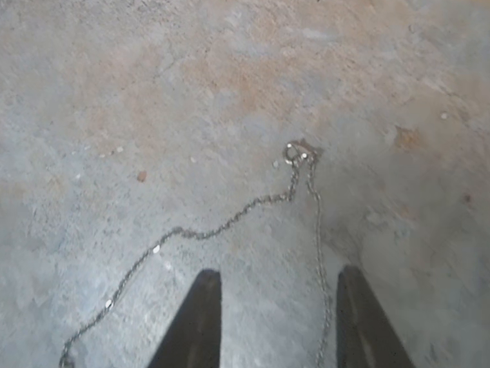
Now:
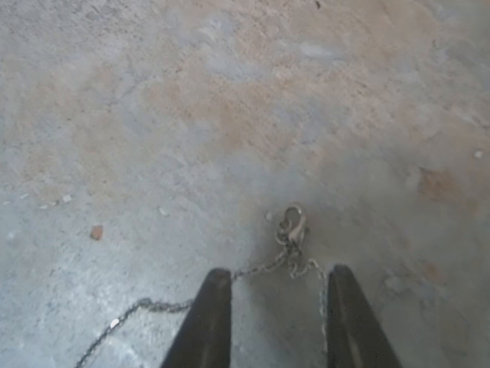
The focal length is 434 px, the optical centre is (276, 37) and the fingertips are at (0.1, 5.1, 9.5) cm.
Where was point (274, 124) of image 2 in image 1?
[281, 92]
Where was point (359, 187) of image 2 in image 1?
[347, 142]
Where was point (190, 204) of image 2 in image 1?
[214, 154]
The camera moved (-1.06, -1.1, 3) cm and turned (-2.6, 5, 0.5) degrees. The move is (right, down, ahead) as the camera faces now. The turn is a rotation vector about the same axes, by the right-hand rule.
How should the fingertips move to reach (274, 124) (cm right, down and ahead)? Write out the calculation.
Match in image 1: (281, 92)
Lens distortion: small
Without the rotation = (281, 92) rotated by (2.6, -5, -0.5) degrees = (244, 72)
Parallax in y = 72 - 124 = -52 px
Pixels from centre = 72 - 37 = 35 px
Depth = (focal length × move down - pixels from centre × move ahead) / parallax = (434 × (-1.1) - 35 × 3) / (-52) = (-477.4 - 105) / (-52) = -582.4 / (-52) = 11.2 cm
Right of the camera ≈ -0.1 cm
Down from the camera ≈ 2.1 cm
From the fingertips = (right, down, depth) - fingertips = (-0.1, 2.1, 11.2) - (0.1, 5.1, 9.5) = (-0.2, -3.0, 1.7) cm
Is that point where the fingertips would close? no
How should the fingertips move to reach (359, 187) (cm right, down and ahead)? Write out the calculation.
Match in image 1: (347, 142)
Lens distortion: small
Without the rotation = (347, 142) rotated by (2.6, -5, -0.5) degrees = (309, 120)
Parallax in y = 120 - 187 = -67 px
Pixels from centre = 120 - 37 = 83 px
Depth = (focal length × move down - pixels from centre × move ahead) / parallax = (434 × (-1.1) - 83 × 3) / (-67) = (-477.4 - 249) / (-67) = -726.4 / (-67) = 10.8 cm
Right of the camera ≈ 2.1 cm
Down from the camera ≈ 3.5 cm
From the fingertips = (right, down, depth) - fingertips = (2.1, 3.5, 10.8) - (0.1, 5.1, 9.5) = (2.0, -1.6, 1.3) cm
Is that point where the fingertips would close? no
